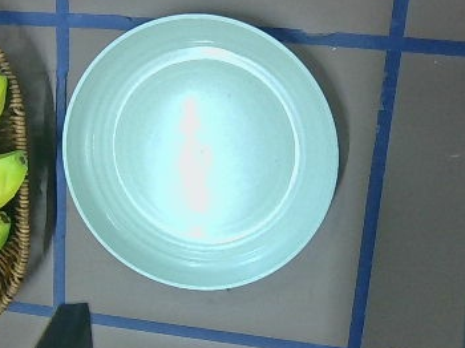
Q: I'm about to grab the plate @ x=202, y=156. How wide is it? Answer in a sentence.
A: Edge to edge, the plate @ x=202, y=156 spans 19 cm.
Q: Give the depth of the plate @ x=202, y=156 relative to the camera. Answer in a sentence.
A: The plate @ x=202, y=156 is at a depth of 45 cm.
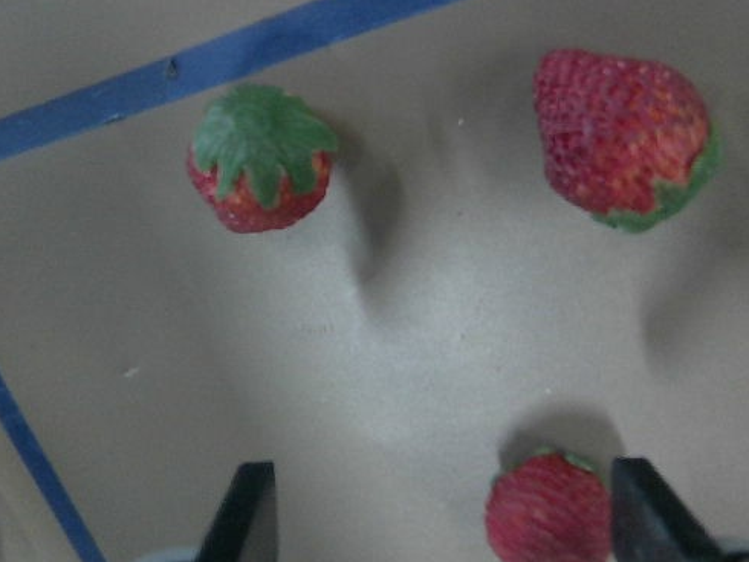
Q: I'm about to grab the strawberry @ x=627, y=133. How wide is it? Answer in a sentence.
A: Edge to edge, the strawberry @ x=627, y=133 spans 3 cm.
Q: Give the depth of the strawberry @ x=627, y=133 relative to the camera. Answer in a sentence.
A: The strawberry @ x=627, y=133 is at a depth of 13 cm.
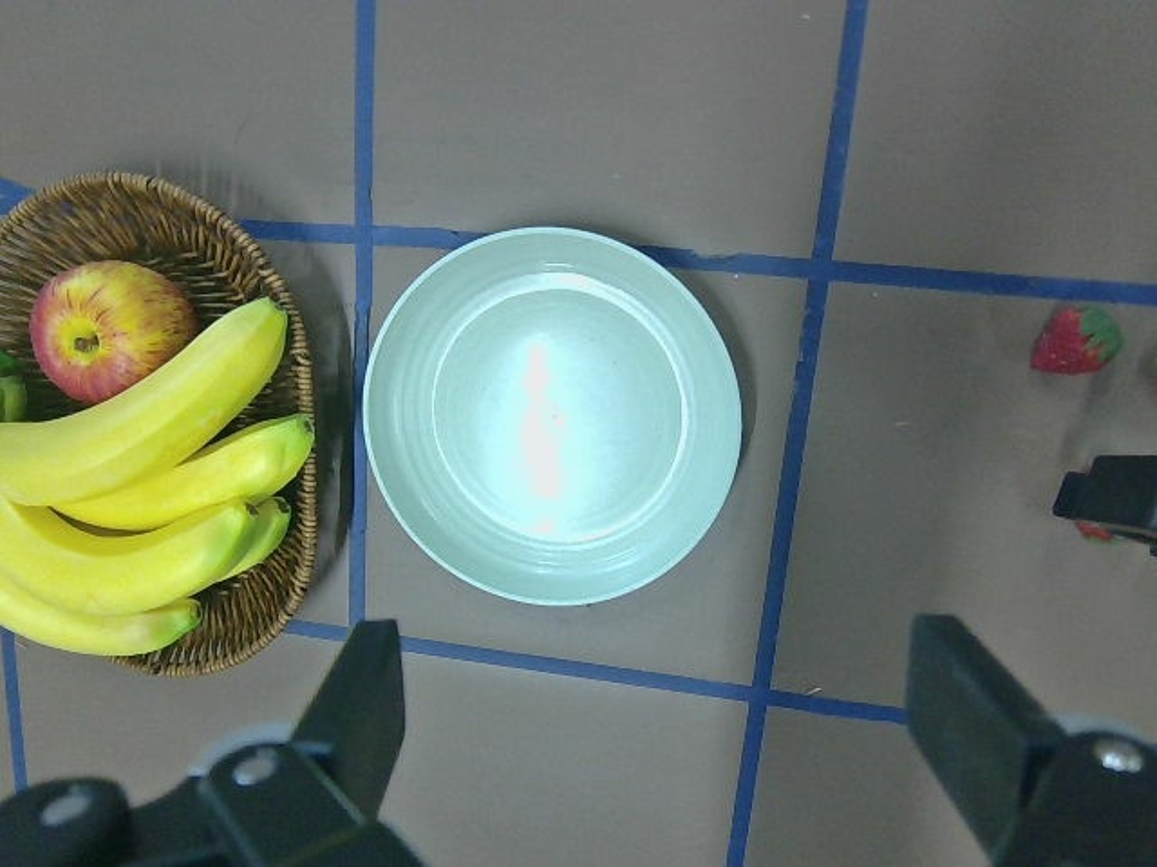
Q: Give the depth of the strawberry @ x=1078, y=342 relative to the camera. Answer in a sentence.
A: The strawberry @ x=1078, y=342 is at a depth of 38 cm.
